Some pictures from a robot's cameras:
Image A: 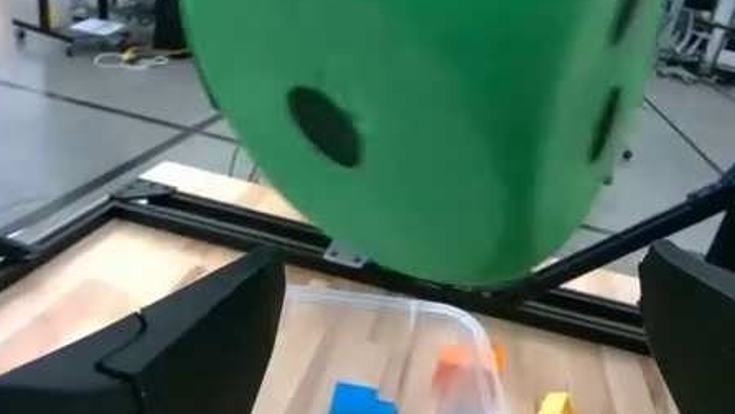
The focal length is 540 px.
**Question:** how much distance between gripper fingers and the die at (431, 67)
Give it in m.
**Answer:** The gap between the jaw tips and the die at (431, 67) is about 0.05 m.

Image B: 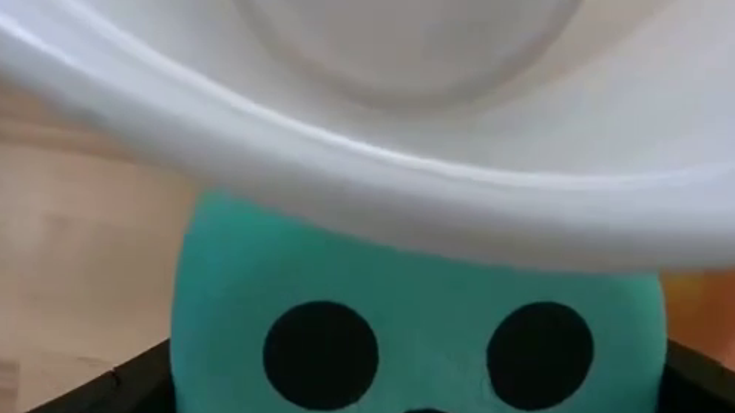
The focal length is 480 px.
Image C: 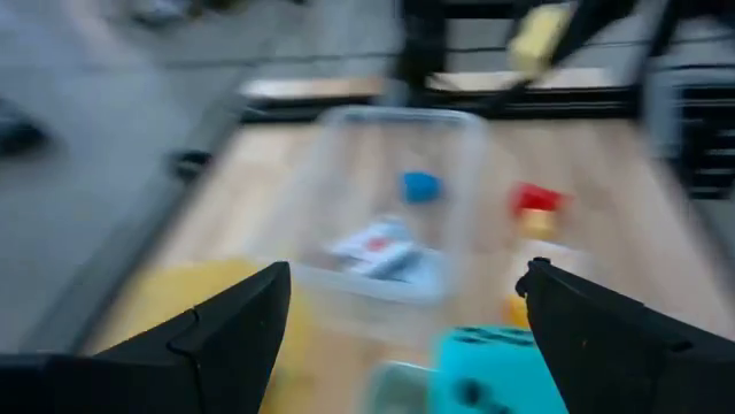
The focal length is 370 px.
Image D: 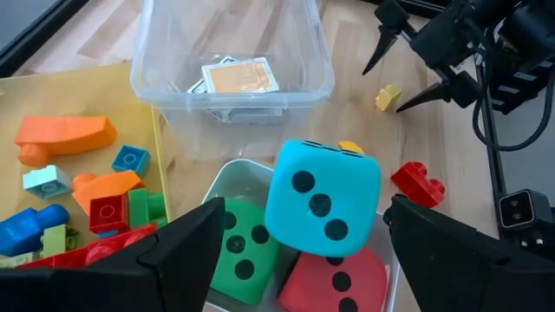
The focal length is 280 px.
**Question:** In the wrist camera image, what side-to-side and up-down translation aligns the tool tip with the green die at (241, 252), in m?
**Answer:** Relative to where the gripper currently aims, the green die at (241, 252) lies 0.04 m to the left and 0.11 m down.

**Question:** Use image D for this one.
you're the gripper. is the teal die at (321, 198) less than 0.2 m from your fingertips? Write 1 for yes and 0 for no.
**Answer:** 1

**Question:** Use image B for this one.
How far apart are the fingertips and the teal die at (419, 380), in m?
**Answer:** The teal die at (419, 380) lies roughly 0.04 m from the fingertips.

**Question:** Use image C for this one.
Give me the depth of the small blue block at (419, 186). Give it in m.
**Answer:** The small blue block at (419, 186) is at a depth of 0.53 m.

